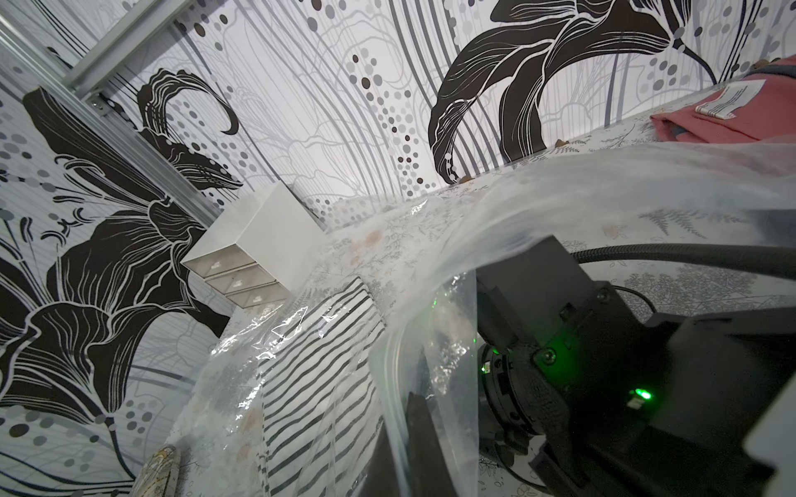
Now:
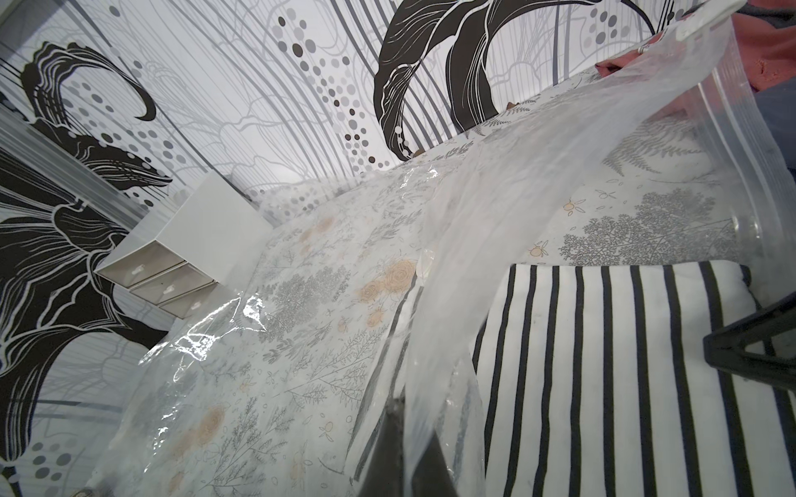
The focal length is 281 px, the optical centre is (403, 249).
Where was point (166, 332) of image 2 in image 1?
[227, 317]
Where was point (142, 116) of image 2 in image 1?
[226, 130]
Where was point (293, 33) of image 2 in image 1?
[364, 69]
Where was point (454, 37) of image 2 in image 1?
[511, 78]
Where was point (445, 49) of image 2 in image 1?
[501, 88]
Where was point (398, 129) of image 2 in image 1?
[448, 156]
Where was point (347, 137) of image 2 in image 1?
[400, 159]
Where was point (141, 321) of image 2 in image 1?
[208, 305]
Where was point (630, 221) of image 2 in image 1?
[670, 282]
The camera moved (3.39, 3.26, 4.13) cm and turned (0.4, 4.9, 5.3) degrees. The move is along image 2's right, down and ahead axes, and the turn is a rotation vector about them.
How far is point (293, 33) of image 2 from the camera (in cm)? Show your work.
In image 1: (364, 69)
Lens distortion: small, but non-square pixels can throw off triangulation
Depth by eye ~ 41.1 cm
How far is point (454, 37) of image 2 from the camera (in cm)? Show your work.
In image 1: (511, 78)
Lens distortion: small, but non-square pixels can throw off triangulation
Depth by eye ~ 42.4 cm
